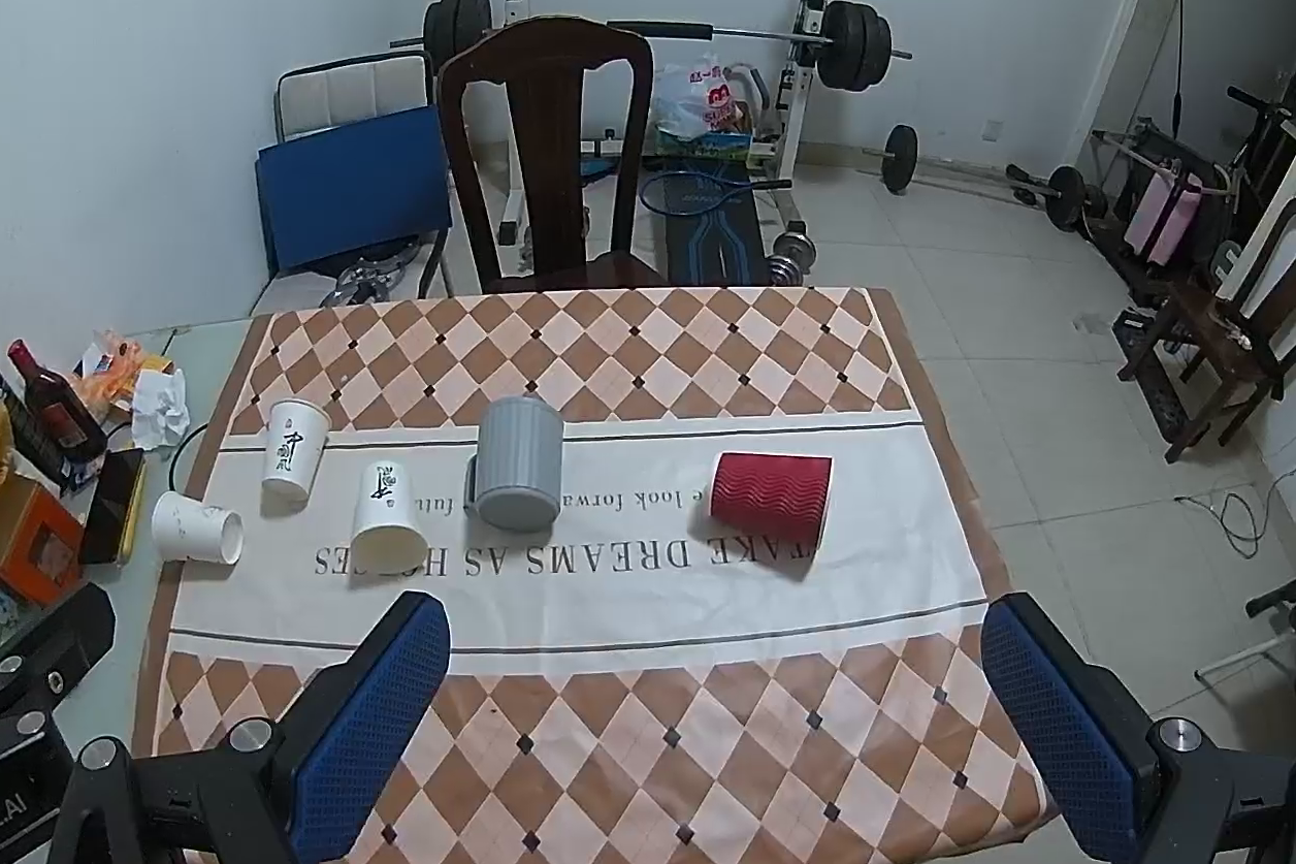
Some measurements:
**If the red paper cup seen at (763, 494) should be pushed toward the white paper cup seen at (385, 545), do the fingers go on its right or left side in the camera image?
(A) right
(B) left**
(A)

**If a scanner swept across the photo starting from its right edge, which would it reach first, the grey ribbed mug or the red paper cup seen at (763, 494)?
(A) the grey ribbed mug
(B) the red paper cup**
(B)

**Where, right or left, would the white paper cup seen at (385, 545) be in a left-right mirrored copy of the picture?
(A) right
(B) left**
(A)

